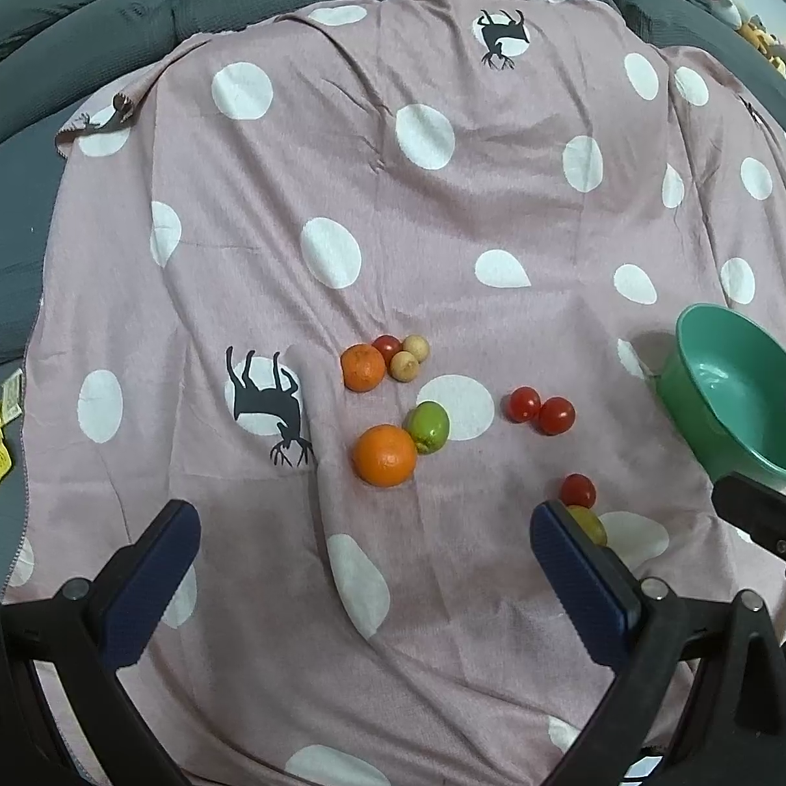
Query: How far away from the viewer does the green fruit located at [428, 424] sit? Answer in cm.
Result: 29.8 centimetres
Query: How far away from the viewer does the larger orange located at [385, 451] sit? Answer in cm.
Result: 27.7 centimetres
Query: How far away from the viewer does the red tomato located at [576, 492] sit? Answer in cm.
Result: 25.4 centimetres
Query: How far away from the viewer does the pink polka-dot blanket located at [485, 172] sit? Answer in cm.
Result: 36.7 centimetres
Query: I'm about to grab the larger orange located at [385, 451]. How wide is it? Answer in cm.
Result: 4.6 centimetres
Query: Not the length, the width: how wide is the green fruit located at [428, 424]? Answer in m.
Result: 0.033 metres
